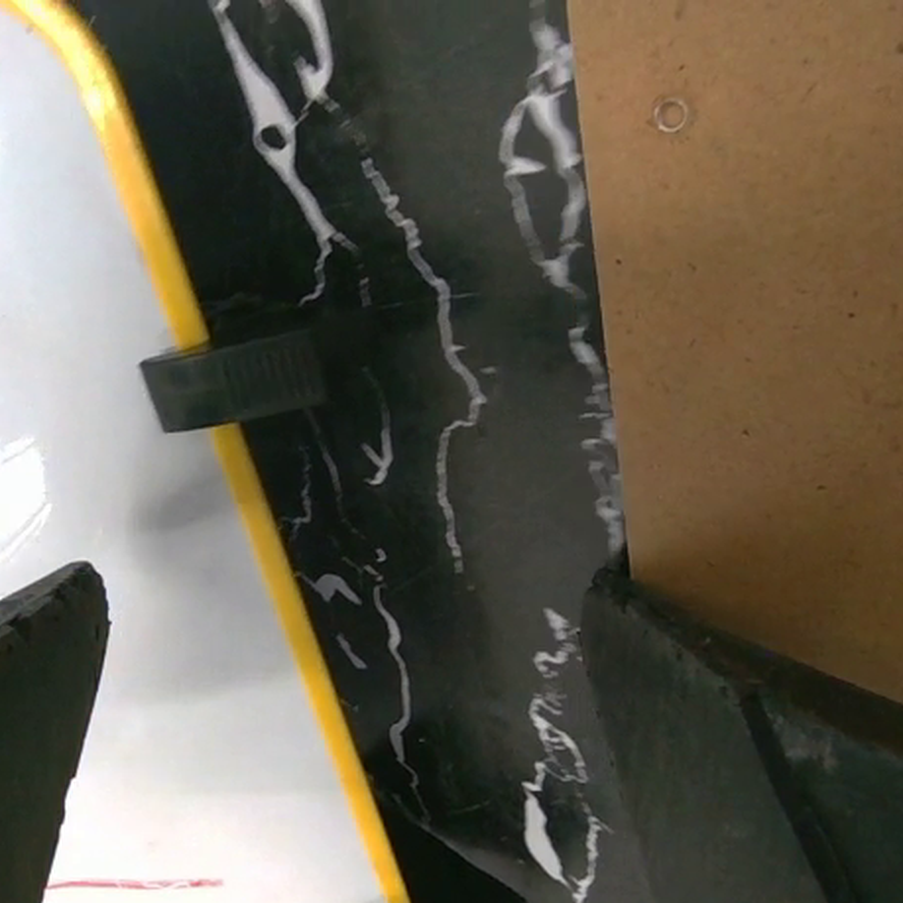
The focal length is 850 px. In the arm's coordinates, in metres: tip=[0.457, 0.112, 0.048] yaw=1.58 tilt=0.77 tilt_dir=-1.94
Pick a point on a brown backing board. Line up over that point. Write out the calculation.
Brown backing board: pixel (902, 240)
Where the gripper would land: (445, 504)
Offset right in the image: about 0.060 m
Offset up in the image: about 0.067 m
Image right, in the arm's axes = (cos(yaw), sin(yaw)) = (cos(1.58), sin(1.58)) = (-0.009, 1.000)
Image up, in the arm's axes = (-sin(yaw), cos(yaw)) = (-1.000, -0.009)
Move = offset right * image right + offset up * image up = 0.060 * (-0.009, 1.000) + 0.067 * (-1.000, -0.009) = (-0.068, 0.059) m
Goal = tip + move = (0.457, 0.112) + (-0.068, 0.059) = (0.389, 0.171) m
Distance to move = sqrt((-0.068)^2 + 0.059^2) = 0.090 m
Lined up before the move (within 0.02 m)? 0.090 >= 0.02, so no
